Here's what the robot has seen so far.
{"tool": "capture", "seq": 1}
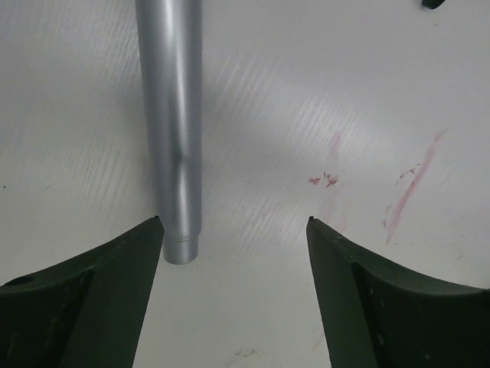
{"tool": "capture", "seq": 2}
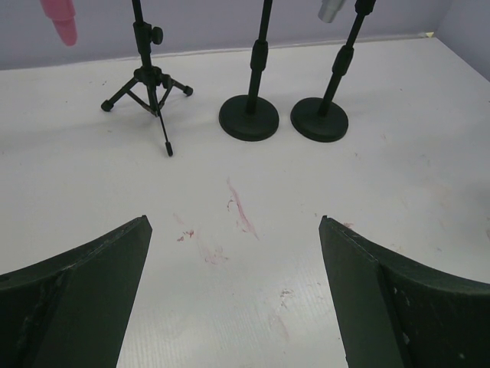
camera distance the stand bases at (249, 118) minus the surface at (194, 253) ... 0.136 meters.
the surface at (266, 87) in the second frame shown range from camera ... 0.616 meters.
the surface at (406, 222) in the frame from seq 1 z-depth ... 0.278 meters.
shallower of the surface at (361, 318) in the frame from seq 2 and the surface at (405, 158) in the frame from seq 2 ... The surface at (361, 318) in the frame from seq 2.
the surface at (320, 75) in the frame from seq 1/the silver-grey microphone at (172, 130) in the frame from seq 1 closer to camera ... The silver-grey microphone at (172, 130) in the frame from seq 1.
